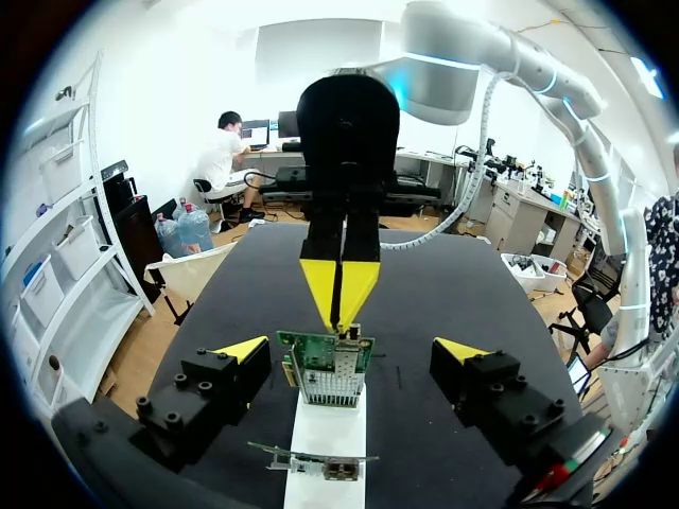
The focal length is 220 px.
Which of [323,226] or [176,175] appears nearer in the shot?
[323,226]

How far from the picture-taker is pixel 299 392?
233mm

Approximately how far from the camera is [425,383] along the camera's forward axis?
25.2cm

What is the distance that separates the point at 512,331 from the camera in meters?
0.31

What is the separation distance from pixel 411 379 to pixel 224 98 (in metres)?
3.40

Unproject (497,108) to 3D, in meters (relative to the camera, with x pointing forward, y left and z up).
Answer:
(1.919, -1.912, 1.959)

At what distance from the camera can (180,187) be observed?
1.82 meters

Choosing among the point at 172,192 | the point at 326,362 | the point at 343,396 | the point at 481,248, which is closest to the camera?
the point at 326,362

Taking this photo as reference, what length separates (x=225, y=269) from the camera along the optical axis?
0.41 meters

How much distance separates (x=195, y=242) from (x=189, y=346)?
1.68 meters

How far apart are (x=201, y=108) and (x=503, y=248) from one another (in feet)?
11.43

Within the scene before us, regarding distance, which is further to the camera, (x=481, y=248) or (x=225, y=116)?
(x=225, y=116)

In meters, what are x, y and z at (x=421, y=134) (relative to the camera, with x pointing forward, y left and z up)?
(2.348, -0.890, 1.550)

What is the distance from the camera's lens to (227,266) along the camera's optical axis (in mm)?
421

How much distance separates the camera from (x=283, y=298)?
0.37 m

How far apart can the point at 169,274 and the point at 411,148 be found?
2.63 meters

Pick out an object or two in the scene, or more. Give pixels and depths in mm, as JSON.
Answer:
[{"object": "silver ribbed port cage", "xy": [329, 387], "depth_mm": 162}]

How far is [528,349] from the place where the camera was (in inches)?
10.92
